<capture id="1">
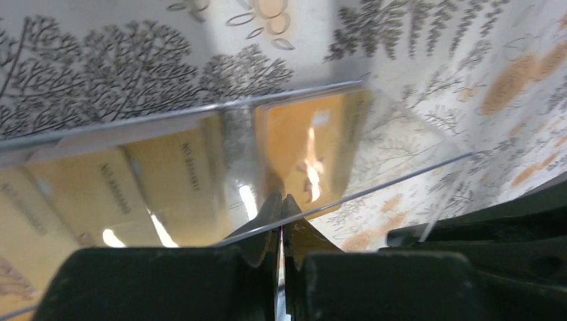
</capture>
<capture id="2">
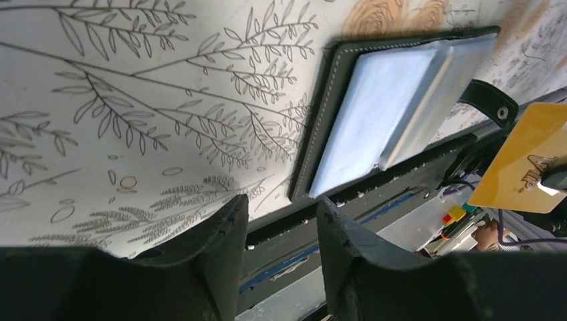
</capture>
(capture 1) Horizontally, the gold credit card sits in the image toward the left.
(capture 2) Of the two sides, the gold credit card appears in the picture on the right.
